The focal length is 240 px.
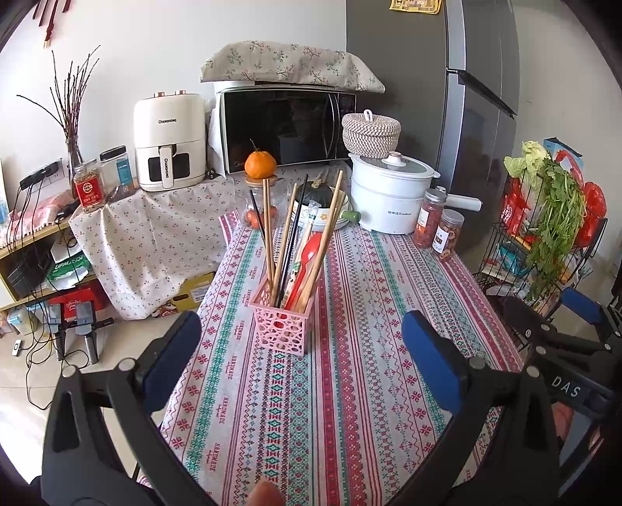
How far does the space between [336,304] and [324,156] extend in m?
0.545

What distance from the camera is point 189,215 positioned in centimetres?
68.9

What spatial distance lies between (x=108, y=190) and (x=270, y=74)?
1.927 feet

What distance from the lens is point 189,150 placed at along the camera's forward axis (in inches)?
24.09

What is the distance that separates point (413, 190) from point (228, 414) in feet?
1.895

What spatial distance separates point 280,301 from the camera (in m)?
0.332

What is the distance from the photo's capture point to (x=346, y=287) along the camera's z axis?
0.456 metres

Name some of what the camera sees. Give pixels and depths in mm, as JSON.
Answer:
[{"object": "red spoon", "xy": [311, 248], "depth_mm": 286}]

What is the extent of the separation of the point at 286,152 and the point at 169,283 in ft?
1.792

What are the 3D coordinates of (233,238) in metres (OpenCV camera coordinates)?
(-0.170, -0.016, 0.588)

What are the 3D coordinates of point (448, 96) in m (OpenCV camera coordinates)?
(0.472, -0.474, 0.544)

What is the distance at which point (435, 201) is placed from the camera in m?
0.494

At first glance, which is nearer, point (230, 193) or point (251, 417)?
point (251, 417)

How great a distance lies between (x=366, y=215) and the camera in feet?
1.989

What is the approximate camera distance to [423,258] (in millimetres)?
532

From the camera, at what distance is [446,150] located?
63.3cm

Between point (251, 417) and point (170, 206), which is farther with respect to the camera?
point (170, 206)

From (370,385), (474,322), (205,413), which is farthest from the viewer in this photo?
(474,322)
